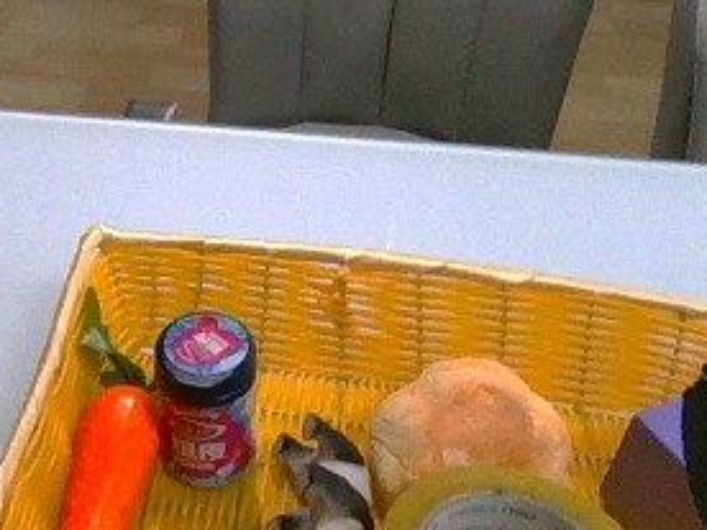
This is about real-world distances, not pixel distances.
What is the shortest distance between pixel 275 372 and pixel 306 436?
0.289 ft

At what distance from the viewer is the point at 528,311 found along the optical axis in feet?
1.879

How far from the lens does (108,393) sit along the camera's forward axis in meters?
0.489

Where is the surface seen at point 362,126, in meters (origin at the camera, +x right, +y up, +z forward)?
(0.009, 0.155, 1.156)

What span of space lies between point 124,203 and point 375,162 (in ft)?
0.656

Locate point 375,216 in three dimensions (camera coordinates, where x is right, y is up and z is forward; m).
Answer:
(0.014, 0.035, 0.741)

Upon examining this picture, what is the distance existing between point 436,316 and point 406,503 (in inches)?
5.65

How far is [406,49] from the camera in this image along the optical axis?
1096mm

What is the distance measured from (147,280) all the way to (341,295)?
0.349 feet

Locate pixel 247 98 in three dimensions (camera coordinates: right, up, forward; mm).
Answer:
(-116, 183, 1116)

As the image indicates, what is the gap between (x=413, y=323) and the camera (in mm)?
572

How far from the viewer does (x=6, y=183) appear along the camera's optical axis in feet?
2.374

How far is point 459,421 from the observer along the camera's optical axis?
0.500m

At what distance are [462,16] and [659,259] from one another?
42.9 centimetres

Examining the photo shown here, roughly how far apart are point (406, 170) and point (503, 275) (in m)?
0.243

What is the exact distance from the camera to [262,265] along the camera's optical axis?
0.560 m

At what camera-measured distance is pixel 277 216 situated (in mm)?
729

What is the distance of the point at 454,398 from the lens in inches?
19.88
